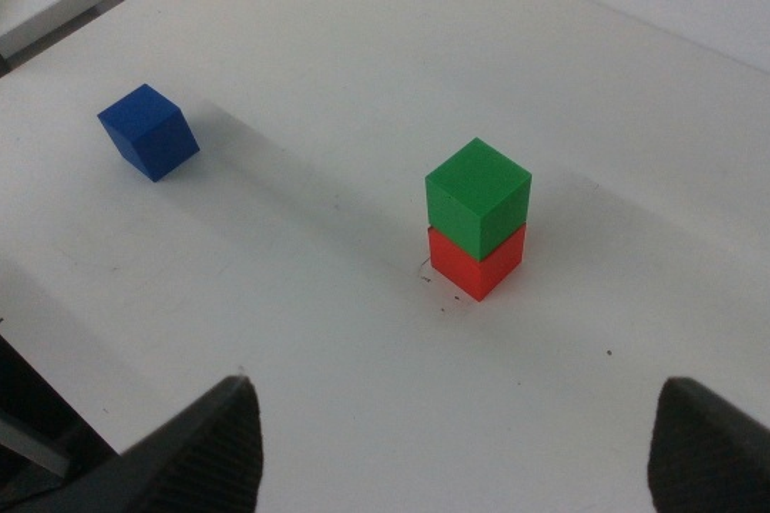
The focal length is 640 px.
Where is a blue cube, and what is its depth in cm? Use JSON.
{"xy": [144, 123], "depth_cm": 54.8}
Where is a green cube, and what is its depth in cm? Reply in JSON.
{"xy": [478, 185], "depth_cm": 41.2}
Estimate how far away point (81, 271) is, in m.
0.519
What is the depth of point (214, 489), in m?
0.096
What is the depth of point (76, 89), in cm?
64.3
